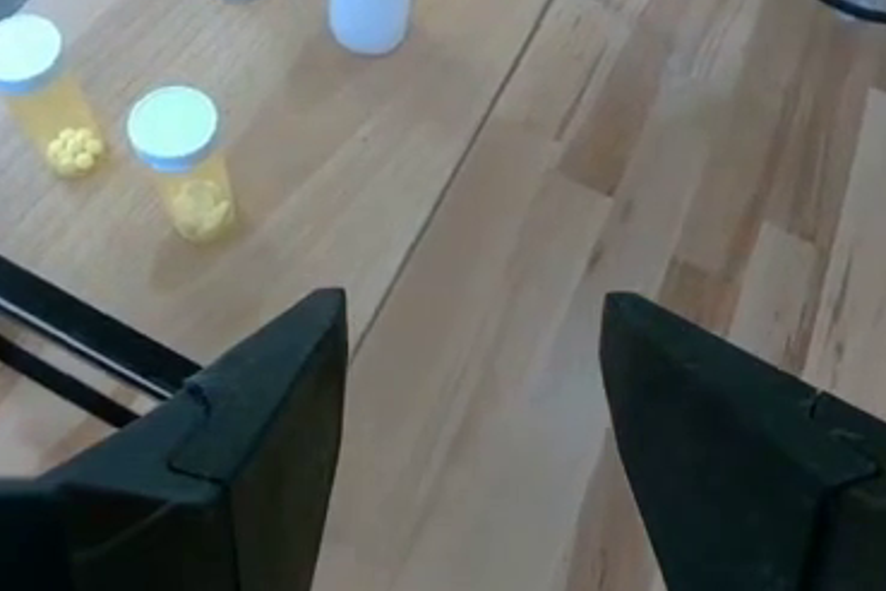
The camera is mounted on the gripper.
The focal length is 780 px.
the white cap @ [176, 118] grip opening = 26 millimeters.
